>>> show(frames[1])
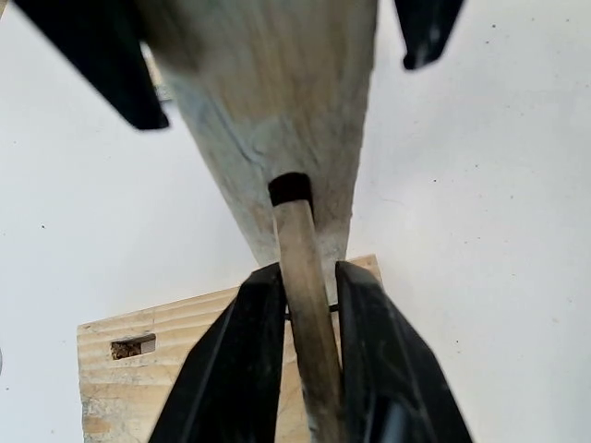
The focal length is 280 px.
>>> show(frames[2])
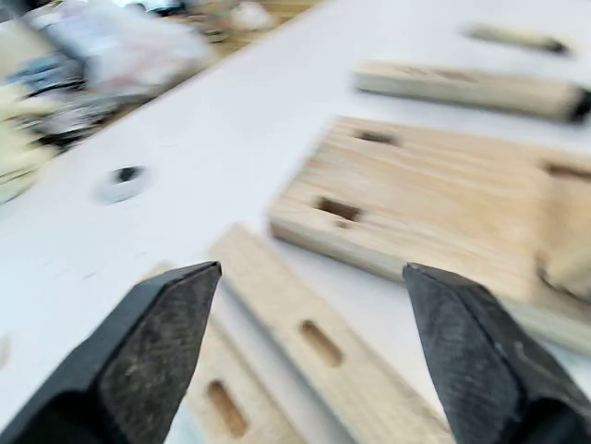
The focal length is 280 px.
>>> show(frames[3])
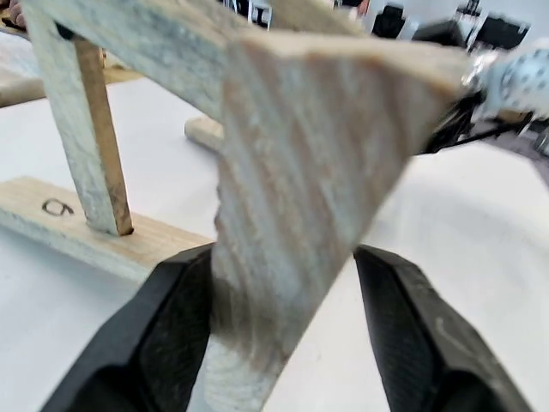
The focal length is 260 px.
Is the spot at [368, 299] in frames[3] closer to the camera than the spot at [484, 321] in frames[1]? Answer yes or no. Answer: yes
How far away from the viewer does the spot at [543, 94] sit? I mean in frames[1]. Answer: 0.207 m
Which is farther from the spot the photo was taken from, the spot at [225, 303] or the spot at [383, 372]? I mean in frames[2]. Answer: the spot at [225, 303]
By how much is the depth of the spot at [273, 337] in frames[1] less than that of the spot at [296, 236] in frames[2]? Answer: 0.122 m
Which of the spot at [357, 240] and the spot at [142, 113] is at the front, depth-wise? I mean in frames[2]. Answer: the spot at [357, 240]
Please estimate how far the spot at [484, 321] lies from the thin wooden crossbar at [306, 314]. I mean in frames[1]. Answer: 0.164 m
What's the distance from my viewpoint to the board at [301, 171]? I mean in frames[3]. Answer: 0.057 m
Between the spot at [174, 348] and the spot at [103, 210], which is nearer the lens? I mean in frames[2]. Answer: the spot at [174, 348]
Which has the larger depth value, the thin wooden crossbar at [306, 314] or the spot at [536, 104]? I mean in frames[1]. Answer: the spot at [536, 104]
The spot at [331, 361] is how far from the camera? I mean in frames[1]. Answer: 0.077 m
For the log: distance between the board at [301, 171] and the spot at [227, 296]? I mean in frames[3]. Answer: 0.042 m
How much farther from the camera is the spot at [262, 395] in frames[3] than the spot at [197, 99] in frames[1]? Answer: 0.024 m
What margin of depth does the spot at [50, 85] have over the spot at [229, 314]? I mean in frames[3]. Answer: 0.021 m
